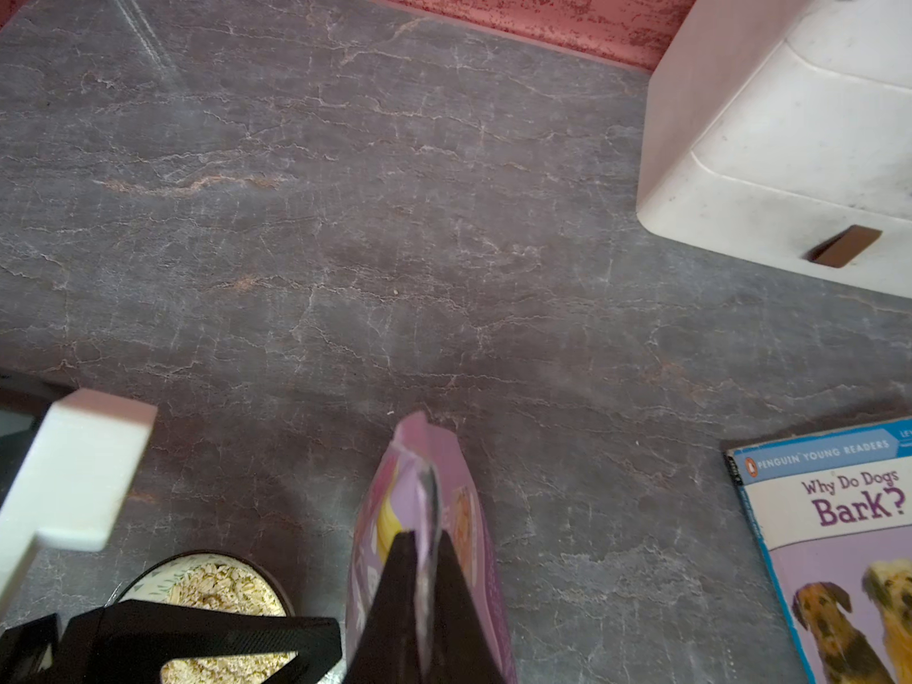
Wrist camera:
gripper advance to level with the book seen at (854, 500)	13.5cm.
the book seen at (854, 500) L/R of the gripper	Right.
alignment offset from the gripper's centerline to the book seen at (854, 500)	Right 30.9cm, down 13.2cm.
